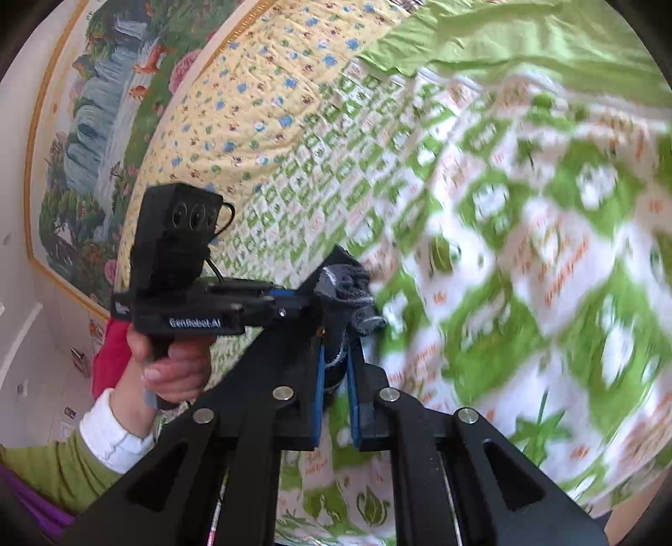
**What's the camera depth reading for the spot at [112, 247]?**
96.6 centimetres

**How far does the spot at [255, 67] sit from the spot at [193, 331]?**
72.3 centimetres

**How far does the camera sit from the spot at [130, 198]?**
84.2 centimetres

**Straight-line distance, the spot at [549, 276] to the spot at [240, 266]?**
68.2 centimetres

**Of the spot at [382, 244] and the spot at [193, 331], which sits deeper in the scene?**
the spot at [382, 244]

**distance camera the spot at [255, 67]**
51.7 centimetres

**Looking at this photo, what's the depth of the spot at [240, 266]?**
66.8 centimetres

